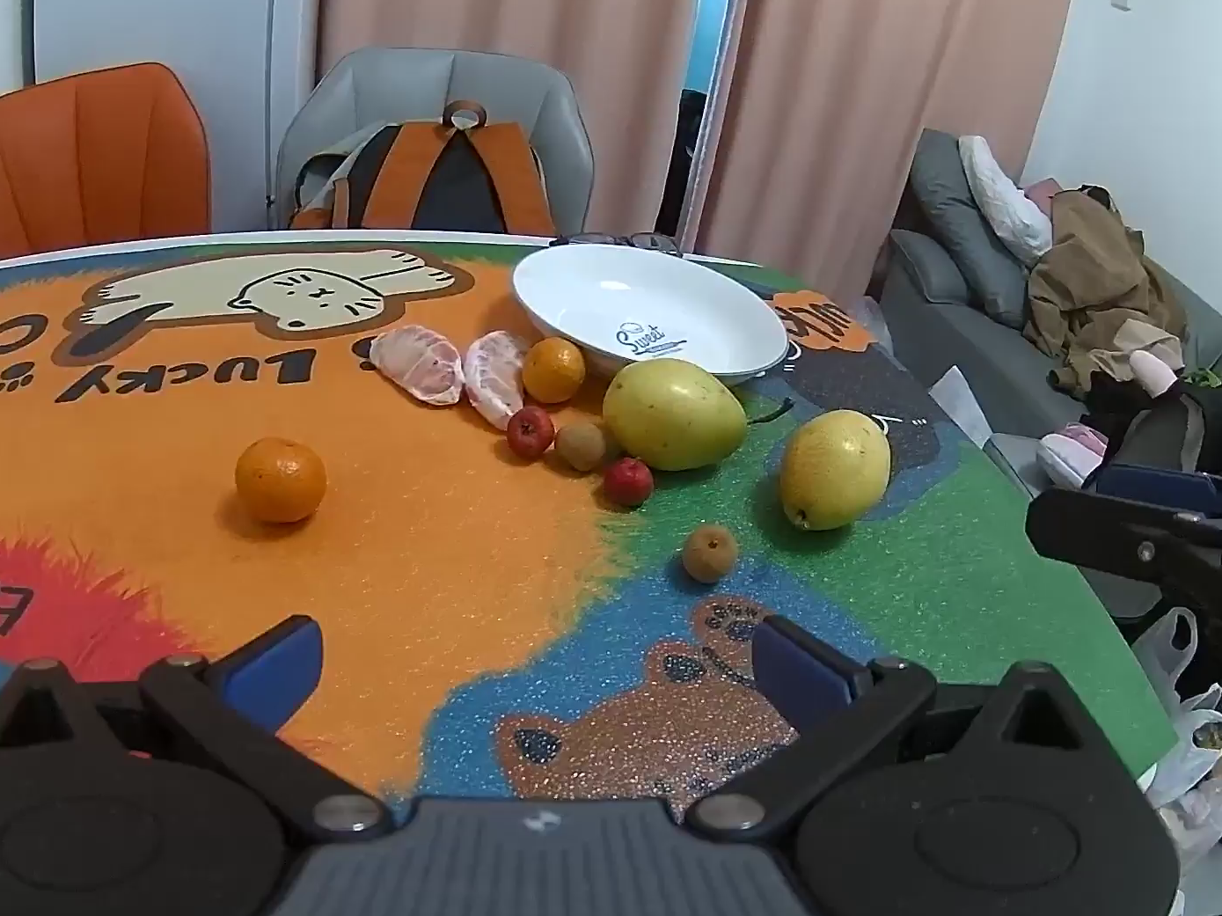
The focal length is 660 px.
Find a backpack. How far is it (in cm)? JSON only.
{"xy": [456, 174], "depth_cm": 82.3}
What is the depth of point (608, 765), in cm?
22.8
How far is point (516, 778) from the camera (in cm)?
21.8
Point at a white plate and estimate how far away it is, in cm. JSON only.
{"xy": [626, 305], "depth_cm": 51.4}
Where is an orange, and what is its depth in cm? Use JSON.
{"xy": [280, 476], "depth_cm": 27.7}
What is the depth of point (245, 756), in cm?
6.8
